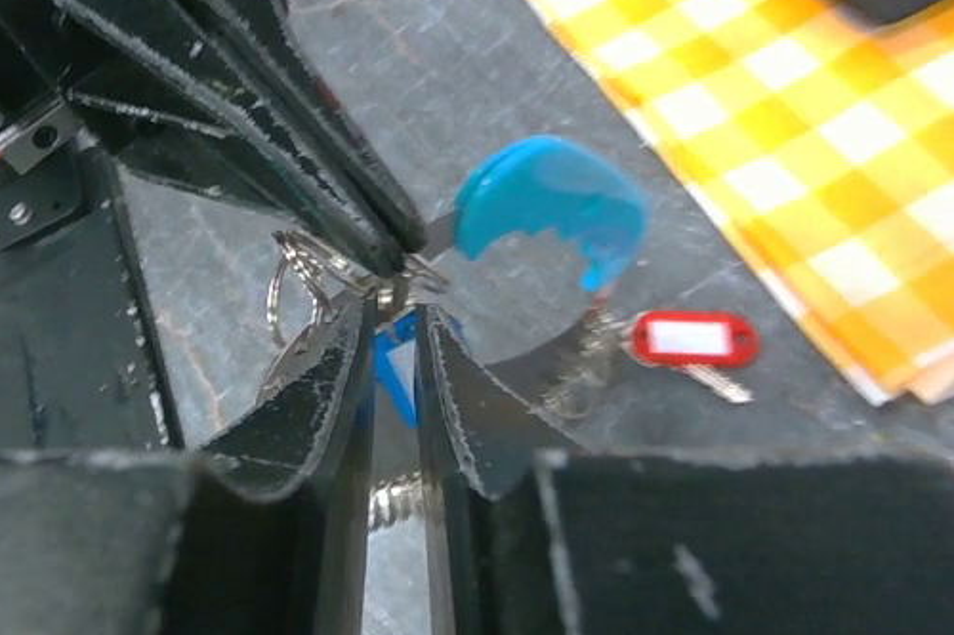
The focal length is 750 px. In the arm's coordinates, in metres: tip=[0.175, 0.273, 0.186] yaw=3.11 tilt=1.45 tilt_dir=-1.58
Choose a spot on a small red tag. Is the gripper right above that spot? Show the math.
Small red tag: pixel (668, 338)
Where the gripper would land: (395, 321)
Error right in the image ≈ 0.073 m
Error up in the image ≈ 0.055 m (measured parallel to the ground, though from here the point appears below the landing spot)
Image right, in the arm's axes = (cos(yaw), sin(yaw)) = (cos(3.11), sin(3.11)) = (-1.000, 0.032)
Image up, in the arm's axes = (-sin(yaw), cos(yaw)) = (-0.032, -1.000)
Move = error right × image right + error up × image up = 0.073 × (-1.000, 0.032) + 0.055 × (-0.032, -1.000) = (-0.075, -0.053) m
Target = tip + move = (0.175, 0.273) + (-0.075, -0.053) = (0.100, 0.220) m
Distance to move = √((-0.075)² + (-0.053)²) = 0.092 m
Lined up (within 0.02 m)? 0.092 ≥ 0.02, so no
